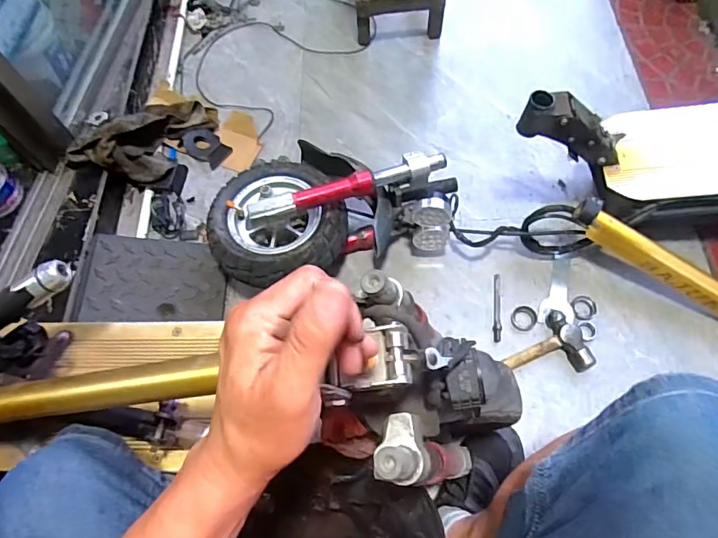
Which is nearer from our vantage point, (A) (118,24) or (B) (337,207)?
(B) (337,207)

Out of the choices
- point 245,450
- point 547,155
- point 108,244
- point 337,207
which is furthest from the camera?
point 547,155

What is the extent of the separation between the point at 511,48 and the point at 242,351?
1195 millimetres

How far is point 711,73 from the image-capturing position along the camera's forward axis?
1.15 m

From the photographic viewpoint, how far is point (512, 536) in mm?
448

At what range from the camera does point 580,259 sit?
0.92 metres

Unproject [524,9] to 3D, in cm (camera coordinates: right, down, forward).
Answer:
(43.2, -67.9, 124.3)

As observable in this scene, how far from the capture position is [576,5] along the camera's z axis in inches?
48.35

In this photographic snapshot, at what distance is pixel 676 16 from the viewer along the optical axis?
4.028 feet

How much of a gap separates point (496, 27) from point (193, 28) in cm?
78.8

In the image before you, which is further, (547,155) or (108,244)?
(547,155)

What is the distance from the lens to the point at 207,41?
1.24 m

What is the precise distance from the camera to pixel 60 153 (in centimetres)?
94.2

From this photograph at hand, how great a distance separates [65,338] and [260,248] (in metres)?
0.32

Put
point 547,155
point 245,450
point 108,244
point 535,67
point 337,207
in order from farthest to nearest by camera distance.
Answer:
point 535,67 → point 547,155 → point 108,244 → point 337,207 → point 245,450

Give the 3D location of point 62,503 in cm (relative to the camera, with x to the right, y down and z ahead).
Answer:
(-24.3, 19.2, 38.9)

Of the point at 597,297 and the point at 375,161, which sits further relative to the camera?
the point at 375,161

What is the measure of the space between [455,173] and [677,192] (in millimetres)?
402

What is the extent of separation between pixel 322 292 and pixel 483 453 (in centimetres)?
58.7

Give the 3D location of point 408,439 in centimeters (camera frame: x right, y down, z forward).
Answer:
(4.6, 15.7, 43.8)

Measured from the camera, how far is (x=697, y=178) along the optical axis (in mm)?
810

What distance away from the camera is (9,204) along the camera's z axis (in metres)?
0.93

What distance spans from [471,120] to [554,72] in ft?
0.86
